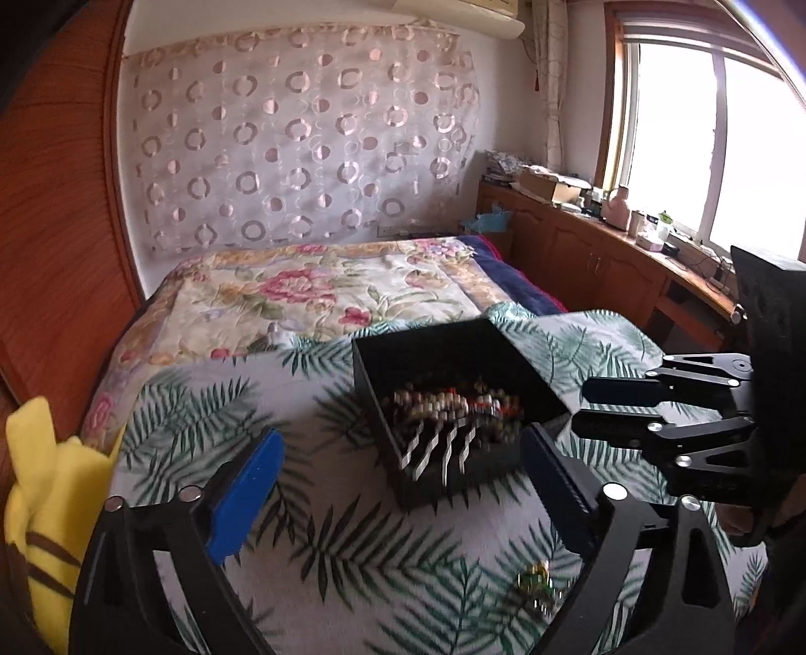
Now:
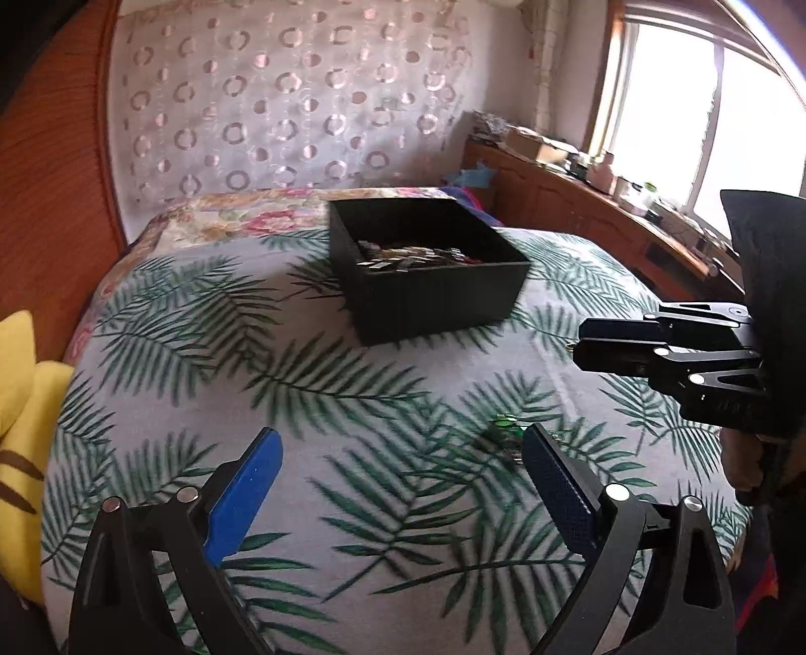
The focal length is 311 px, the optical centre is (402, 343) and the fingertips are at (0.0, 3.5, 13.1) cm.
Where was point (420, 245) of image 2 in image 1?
[452, 385]
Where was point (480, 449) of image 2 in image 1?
[510, 604]
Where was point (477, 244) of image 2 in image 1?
[512, 377]
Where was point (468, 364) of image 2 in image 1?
[503, 520]
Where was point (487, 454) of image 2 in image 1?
[515, 607]
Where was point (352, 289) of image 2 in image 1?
[384, 445]
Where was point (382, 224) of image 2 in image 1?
[410, 358]
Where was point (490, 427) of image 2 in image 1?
[518, 582]
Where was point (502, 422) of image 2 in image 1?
[531, 576]
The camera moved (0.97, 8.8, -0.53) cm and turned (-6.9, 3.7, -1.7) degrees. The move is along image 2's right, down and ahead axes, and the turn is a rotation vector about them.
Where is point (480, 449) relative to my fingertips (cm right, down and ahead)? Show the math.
Match in image 1: (510, 604)
Lens distortion: too large to triangulate
Estimated depth ~ 16.0 cm
Right of the camera ~ 4.3 cm
Down from the camera ~ 5.9 cm
From the fingertips = (right, down, depth) - fingertips = (4.3, 5.9, 16.0) - (0.0, 3.5, 13.1) = (4.3, 2.4, 2.9) cm
Would the fingertips close on that exact spot? no
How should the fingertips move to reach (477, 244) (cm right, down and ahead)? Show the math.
Match in image 1: (512, 377)
Lens distortion: too large to triangulate
Estimated depth ~ 25.9 cm
Right of the camera ~ 6.6 cm
Down from the camera ~ -8.7 cm
From the fingertips = (right, down, depth) - fingertips = (6.6, -8.7, 25.9) - (0.0, 3.5, 13.1) = (6.6, -12.2, 12.8) cm
Would the fingertips close on that exact spot? no
